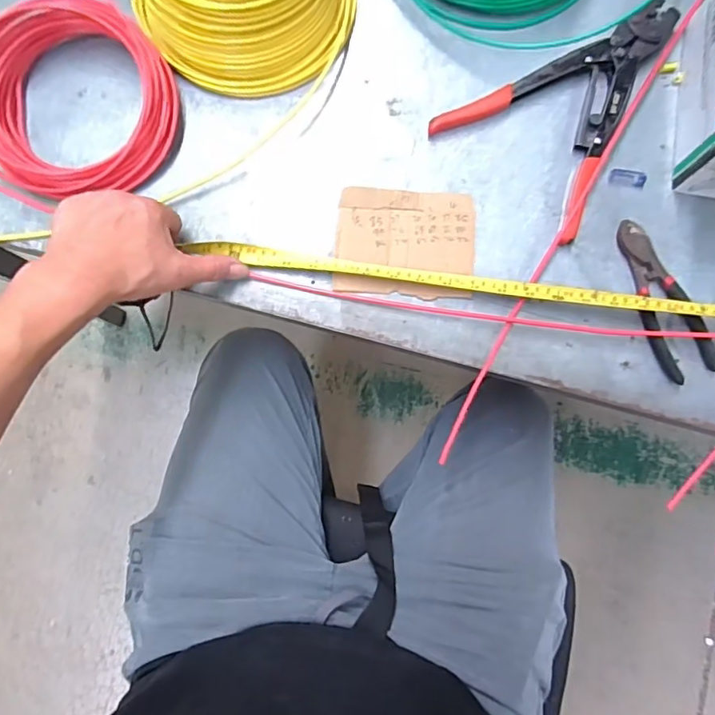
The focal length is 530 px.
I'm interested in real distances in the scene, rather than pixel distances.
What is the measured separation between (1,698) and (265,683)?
0.987 m

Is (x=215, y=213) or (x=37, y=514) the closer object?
(x=215, y=213)

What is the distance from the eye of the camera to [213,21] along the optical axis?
1.581 feet

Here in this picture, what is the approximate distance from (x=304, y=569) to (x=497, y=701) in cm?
22.4

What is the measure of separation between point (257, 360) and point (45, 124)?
0.319 m

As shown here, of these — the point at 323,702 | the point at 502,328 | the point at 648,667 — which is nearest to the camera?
the point at 323,702

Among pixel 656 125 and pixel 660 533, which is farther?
pixel 660 533

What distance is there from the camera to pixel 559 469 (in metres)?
1.093

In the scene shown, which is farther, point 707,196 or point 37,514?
point 37,514

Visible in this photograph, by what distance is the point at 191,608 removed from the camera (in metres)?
0.508

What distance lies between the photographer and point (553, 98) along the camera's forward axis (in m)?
0.535

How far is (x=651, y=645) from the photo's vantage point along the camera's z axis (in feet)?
3.399

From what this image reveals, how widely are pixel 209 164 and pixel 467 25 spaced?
30.1cm

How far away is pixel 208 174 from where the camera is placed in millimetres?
525

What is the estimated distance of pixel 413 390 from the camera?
110.6 cm

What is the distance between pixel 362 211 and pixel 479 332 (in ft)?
0.534

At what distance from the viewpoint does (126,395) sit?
1.099m

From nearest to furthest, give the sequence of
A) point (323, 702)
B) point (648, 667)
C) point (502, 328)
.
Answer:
point (323, 702)
point (502, 328)
point (648, 667)

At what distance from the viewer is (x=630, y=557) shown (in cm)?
106.5

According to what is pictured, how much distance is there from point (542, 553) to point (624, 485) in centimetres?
61.2

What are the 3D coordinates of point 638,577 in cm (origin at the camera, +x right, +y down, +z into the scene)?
(57.3, 45.1, 105.8)

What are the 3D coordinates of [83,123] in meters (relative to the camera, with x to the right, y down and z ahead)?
(-0.274, -0.233, 0.533)

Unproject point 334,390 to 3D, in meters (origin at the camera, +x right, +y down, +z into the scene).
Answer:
(-0.049, 0.072, 1.107)
